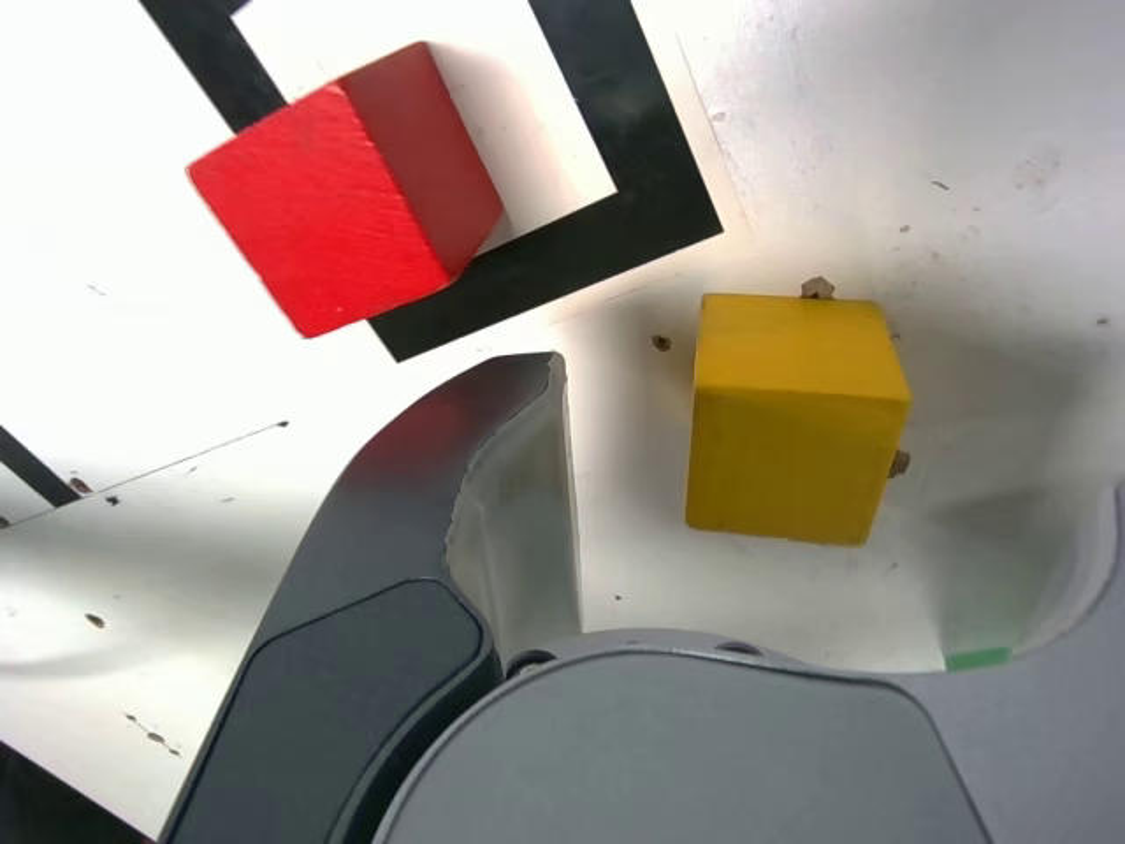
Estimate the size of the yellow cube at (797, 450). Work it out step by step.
Physical size ~ 5.4 cm
Edge pixels: (792, 539), (808, 299)
Size in pixels = sqrt((808 - 792)**2 + (539 - 299)**2) = 241 px
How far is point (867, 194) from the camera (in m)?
0.143
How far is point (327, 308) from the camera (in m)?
0.140
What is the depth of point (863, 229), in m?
0.147
